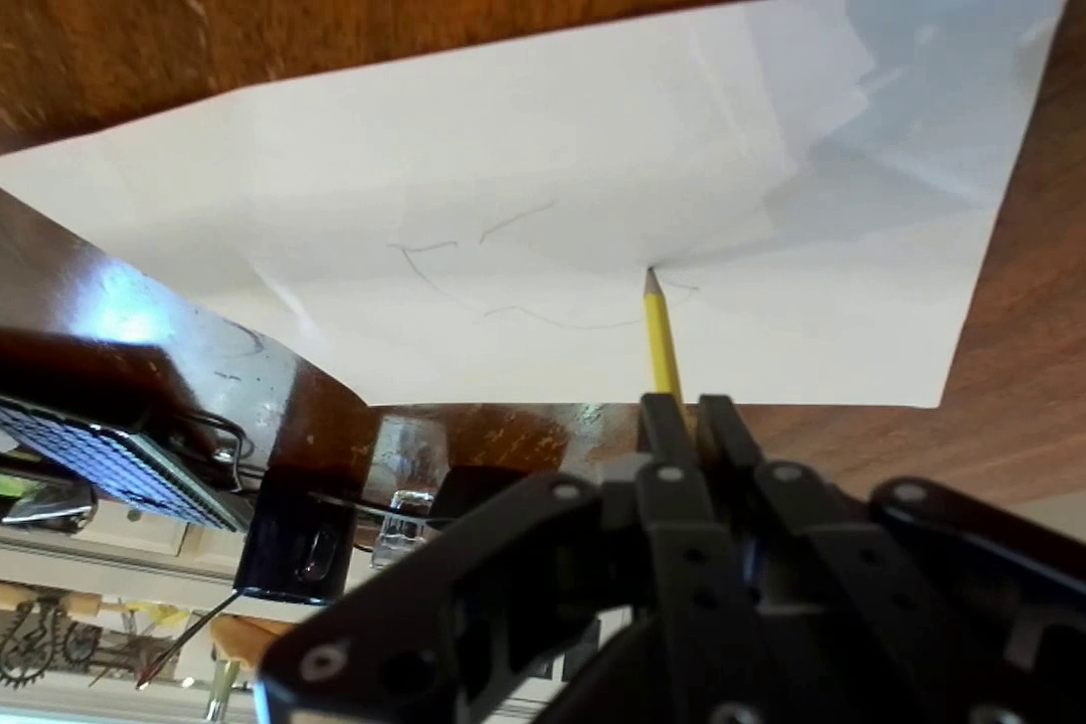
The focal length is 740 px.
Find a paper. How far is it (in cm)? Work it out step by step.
Pixel: (420, 209)
Opposite edges: (27, 203), (1000, 203)
Size in pixels = 1000 - 27 = 973 px
Real size ~ 28.9 cm
Depth = focal length * real size / size in pixels = 740 * 28.9 / 973 = 22.0 cm
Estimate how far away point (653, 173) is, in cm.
18.9
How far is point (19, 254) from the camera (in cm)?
28.1
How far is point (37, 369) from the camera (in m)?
0.41
